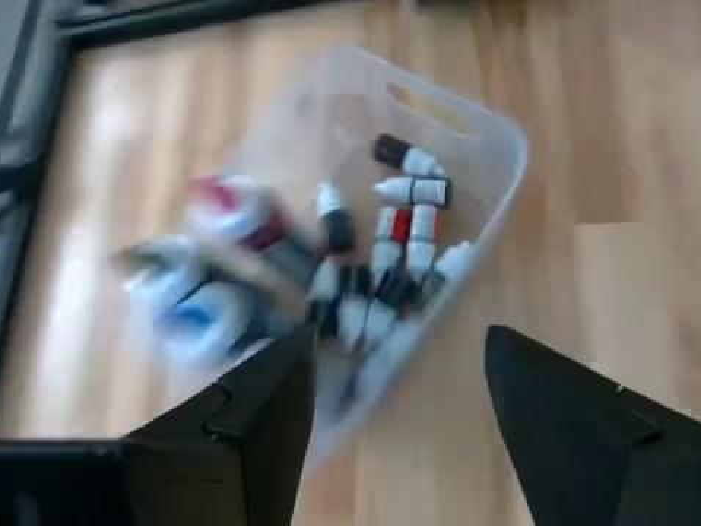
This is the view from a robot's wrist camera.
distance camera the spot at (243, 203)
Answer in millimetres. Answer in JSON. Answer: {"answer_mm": 211}
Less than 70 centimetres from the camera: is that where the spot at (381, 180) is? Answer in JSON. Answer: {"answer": true}
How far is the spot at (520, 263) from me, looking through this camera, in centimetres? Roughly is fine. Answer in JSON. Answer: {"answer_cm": 26}
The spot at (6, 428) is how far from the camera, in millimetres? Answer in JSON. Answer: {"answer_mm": 330}
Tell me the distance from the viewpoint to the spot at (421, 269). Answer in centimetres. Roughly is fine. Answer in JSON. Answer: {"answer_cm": 25}
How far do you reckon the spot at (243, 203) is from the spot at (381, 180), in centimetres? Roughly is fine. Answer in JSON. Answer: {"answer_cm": 11}
